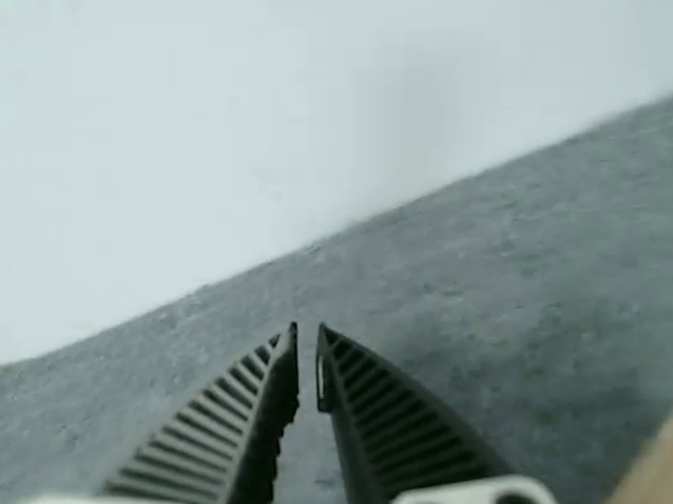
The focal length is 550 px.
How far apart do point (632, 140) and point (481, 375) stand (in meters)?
0.131

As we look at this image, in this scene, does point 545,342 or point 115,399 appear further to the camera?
point 115,399

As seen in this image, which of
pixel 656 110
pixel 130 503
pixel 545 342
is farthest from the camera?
pixel 656 110

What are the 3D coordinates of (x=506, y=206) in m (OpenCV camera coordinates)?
(0.073, -0.019, 0.235)

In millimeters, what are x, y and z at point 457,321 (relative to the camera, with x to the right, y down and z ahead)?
(45, 26, 203)

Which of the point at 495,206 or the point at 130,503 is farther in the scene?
the point at 495,206

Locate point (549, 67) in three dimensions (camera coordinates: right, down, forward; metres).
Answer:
(0.091, -0.079, 0.234)

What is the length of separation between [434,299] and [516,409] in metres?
0.054

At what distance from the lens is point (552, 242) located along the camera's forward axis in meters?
0.214

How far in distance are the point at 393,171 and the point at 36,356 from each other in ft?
0.616

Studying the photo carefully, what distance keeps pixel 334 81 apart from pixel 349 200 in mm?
56

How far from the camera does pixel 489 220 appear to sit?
0.233 metres

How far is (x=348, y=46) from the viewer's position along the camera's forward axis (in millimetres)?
210

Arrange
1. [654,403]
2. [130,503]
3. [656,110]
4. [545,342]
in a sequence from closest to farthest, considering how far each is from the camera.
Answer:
1. [130,503]
2. [654,403]
3. [545,342]
4. [656,110]

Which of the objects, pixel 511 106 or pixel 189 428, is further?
pixel 511 106

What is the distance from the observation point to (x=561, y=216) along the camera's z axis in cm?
22.2

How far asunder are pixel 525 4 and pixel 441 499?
0.664 ft

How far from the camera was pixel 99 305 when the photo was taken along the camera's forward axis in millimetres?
255

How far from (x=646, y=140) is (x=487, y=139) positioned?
66mm

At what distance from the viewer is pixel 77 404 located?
23.7 cm

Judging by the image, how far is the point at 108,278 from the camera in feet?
0.814

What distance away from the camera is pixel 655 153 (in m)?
0.229

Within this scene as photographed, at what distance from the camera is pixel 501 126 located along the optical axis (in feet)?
0.803
